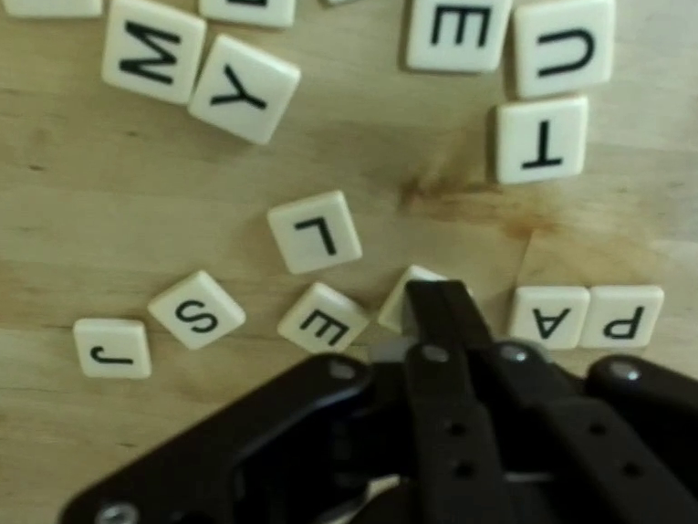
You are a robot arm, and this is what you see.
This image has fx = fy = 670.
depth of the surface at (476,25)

134 millimeters

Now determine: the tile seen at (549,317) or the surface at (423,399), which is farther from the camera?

The tile seen at (549,317)

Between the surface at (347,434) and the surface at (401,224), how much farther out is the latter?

44 millimeters

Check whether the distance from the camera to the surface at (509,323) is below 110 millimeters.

No

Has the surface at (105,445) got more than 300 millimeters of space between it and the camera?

No

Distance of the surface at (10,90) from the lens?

141 millimeters

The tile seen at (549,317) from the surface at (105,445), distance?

139 millimeters

